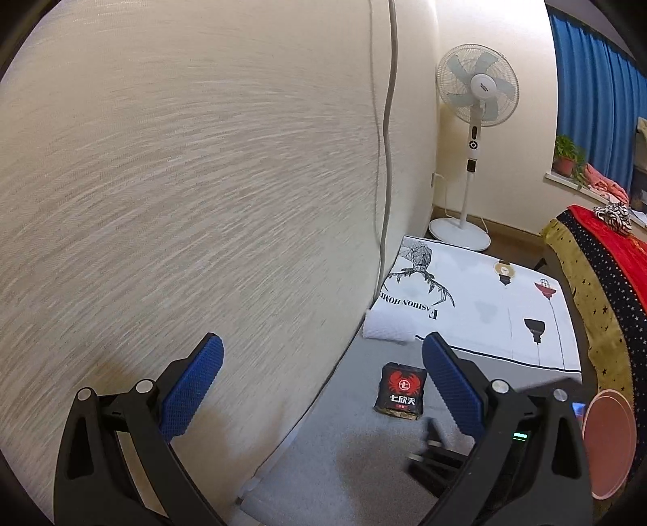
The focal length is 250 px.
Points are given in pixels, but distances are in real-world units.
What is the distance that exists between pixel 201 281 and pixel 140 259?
0.037 metres

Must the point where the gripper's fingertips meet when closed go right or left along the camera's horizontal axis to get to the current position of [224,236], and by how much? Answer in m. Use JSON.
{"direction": "left", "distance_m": 0.052}

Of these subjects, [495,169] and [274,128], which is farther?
[495,169]

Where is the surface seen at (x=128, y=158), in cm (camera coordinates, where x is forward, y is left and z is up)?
(6.4, 7.2, 3.9)

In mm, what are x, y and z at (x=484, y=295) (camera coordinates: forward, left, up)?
(457, -346, -67)

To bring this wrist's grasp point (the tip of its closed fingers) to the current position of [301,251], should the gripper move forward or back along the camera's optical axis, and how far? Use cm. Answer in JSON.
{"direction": "forward", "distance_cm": 6.5}

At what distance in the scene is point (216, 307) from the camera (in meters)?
0.127

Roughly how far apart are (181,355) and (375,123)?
304 mm

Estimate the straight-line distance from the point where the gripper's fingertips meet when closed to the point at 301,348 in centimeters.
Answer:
12.2

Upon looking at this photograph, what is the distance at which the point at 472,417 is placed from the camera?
6.0 cm

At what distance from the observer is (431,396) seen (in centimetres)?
29.6

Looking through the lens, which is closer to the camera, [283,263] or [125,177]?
[125,177]

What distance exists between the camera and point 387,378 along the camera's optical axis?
32.3 centimetres

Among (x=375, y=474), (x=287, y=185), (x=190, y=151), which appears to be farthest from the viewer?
(x=375, y=474)

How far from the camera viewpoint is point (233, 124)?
0.103 metres

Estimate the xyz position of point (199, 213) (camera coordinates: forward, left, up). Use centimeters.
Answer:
(10.3, 5.8, 2.3)

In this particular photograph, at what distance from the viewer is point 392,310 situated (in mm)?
439

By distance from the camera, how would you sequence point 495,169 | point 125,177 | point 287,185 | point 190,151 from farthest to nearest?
1. point 495,169
2. point 287,185
3. point 190,151
4. point 125,177

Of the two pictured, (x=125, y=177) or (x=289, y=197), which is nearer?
(x=125, y=177)

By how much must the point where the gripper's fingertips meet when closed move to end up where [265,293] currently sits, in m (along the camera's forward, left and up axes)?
(0.035, 0.040, 0.015)

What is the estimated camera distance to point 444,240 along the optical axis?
1.221 m

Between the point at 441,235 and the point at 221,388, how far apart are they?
134.9cm

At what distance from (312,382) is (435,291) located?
12.68 inches

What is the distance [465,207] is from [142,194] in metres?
1.470

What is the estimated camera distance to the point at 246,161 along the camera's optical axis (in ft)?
0.394

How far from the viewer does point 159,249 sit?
88 mm

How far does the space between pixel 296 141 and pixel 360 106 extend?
121 mm
